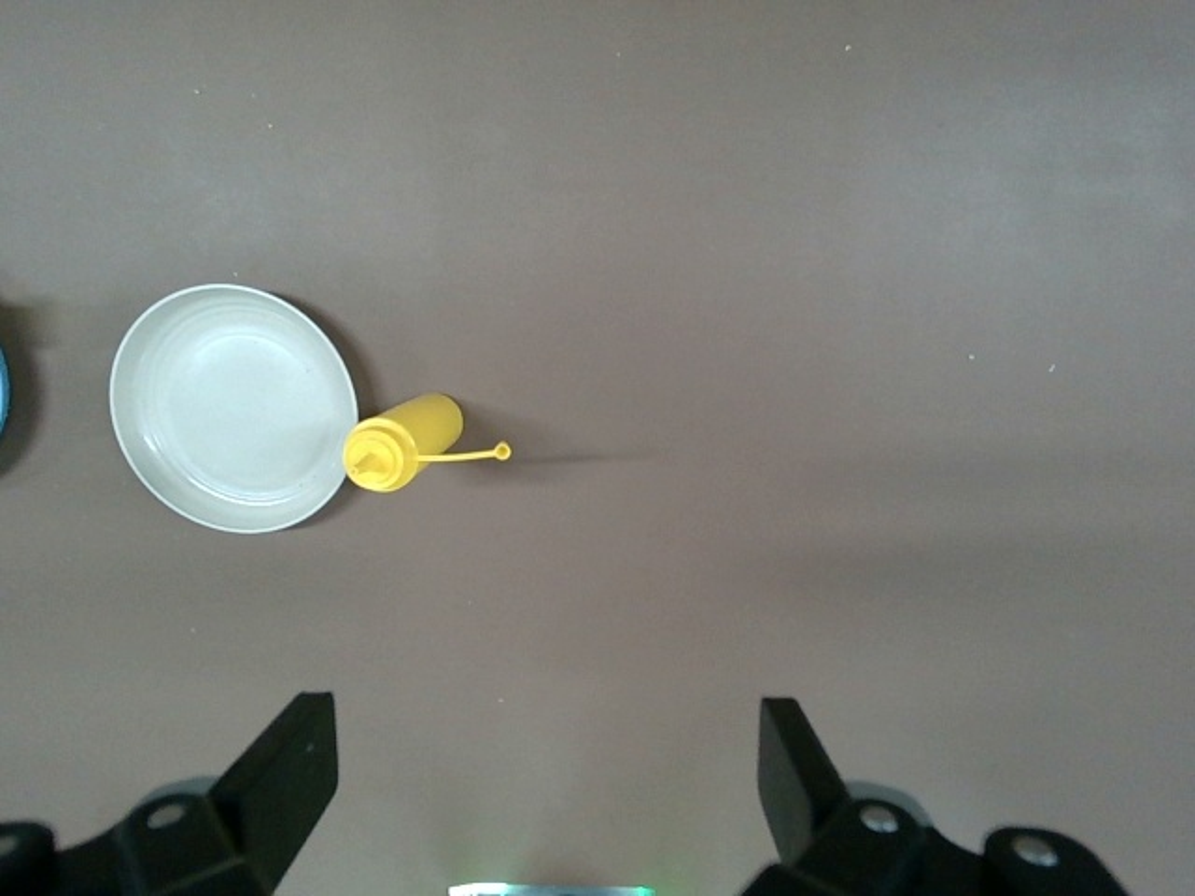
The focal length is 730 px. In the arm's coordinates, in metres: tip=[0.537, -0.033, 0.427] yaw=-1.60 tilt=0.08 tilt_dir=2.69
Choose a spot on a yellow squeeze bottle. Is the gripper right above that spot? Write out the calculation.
Yellow squeeze bottle: at (396, 443)
Spot straight below the gripper: (600, 425)
Error right in the image: about -0.120 m
Error up in the image: about 0.012 m, ignoring height (the point only appears below the landing spot because of the viewpoint)
Image right, in the arm's axes = (cos(yaw), sin(yaw)) = (cos(-1.60), sin(-1.60)) = (-0.029, -1.000)
Image up, in the arm's axes = (-sin(yaw), cos(yaw)) = (1.000, -0.029)
Move = error right * image right + error up * image up = -0.120 * (-0.029, -1.000) + 0.012 * (1.000, -0.029) = (0.015, 0.120) m
Target = tip + move = (0.537, -0.033) + (0.015, 0.120) = (0.552, 0.087) m
Length of the move = sqrt(0.015^2 + 0.120^2) = 0.121 m
Lined up (within 0.02 m)? 0.121 >= 0.02, so no
